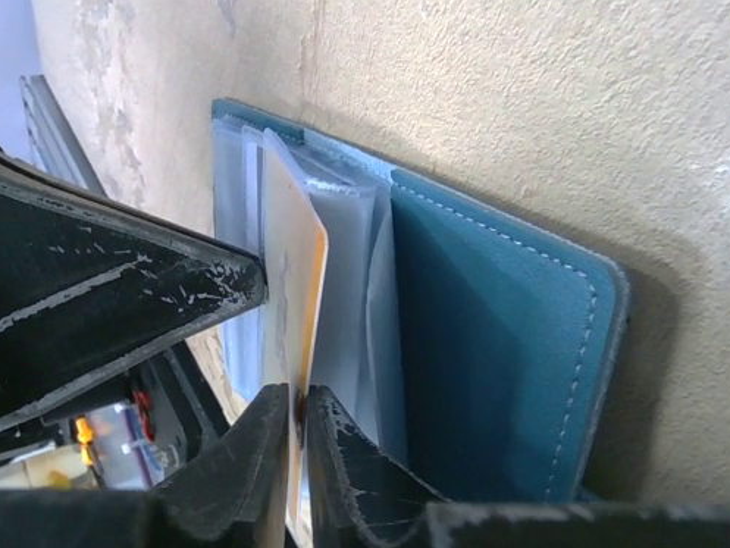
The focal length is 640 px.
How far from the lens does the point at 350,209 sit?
136 millimetres

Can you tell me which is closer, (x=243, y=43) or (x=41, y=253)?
(x=41, y=253)

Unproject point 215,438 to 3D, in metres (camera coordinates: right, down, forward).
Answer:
(-0.075, 0.082, 0.311)

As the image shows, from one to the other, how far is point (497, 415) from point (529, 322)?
0.074 feet

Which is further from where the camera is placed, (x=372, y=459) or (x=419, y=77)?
(x=419, y=77)

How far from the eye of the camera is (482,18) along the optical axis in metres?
0.112

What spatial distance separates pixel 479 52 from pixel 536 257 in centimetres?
3.7

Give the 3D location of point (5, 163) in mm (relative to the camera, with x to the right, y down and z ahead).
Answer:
(-92, -28, 155)

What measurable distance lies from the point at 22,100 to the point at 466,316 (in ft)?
1.779

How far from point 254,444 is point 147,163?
0.768 feet

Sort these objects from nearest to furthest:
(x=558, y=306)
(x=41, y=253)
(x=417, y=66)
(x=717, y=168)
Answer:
(x=717, y=168) → (x=558, y=306) → (x=417, y=66) → (x=41, y=253)

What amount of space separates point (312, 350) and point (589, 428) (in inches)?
2.21

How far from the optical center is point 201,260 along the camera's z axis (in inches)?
6.55

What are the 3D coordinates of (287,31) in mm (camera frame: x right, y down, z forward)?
(-20, -63, 165)

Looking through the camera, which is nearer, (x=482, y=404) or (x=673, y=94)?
(x=673, y=94)

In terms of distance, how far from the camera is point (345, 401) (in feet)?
0.481

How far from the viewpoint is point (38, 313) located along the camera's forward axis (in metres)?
0.152

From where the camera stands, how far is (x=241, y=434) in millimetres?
103

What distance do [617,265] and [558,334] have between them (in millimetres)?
16

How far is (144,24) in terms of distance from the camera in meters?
0.256

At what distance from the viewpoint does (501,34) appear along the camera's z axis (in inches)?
4.29

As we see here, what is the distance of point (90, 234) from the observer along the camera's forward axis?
0.155 meters

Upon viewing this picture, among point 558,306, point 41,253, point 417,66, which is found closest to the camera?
point 558,306
